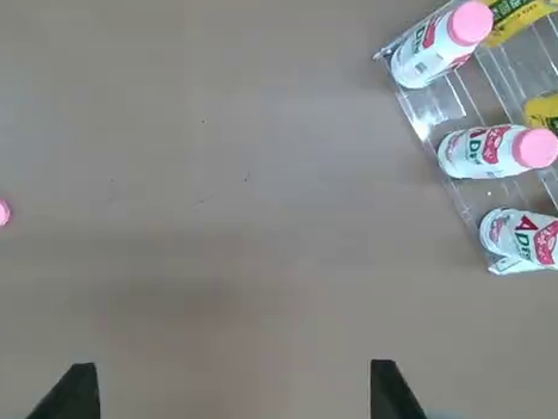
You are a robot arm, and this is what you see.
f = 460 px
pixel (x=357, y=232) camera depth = 0.660 metres
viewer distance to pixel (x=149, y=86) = 0.638 metres
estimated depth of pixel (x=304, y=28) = 0.633 metres
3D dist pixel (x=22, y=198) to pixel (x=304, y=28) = 0.469 metres
